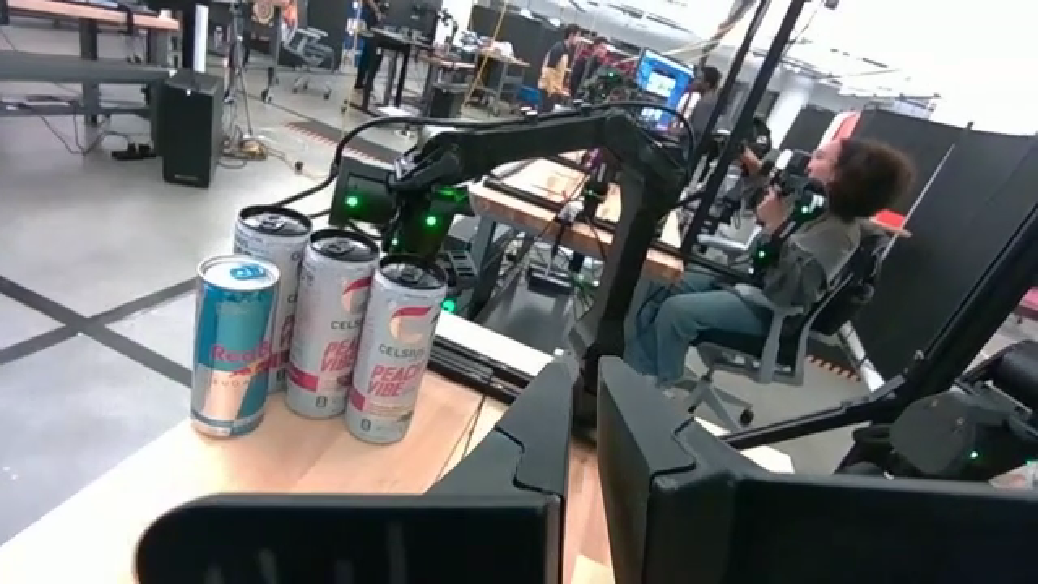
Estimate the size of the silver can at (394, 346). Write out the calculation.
Actual size ≈ 16.1 cm
Edges: (370, 442), (417, 258)
Size in the image = √((417 − 370)² + (442 − 258)²) = 190 px
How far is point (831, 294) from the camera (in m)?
2.026
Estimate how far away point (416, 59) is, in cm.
535.7
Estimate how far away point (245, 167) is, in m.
3.596
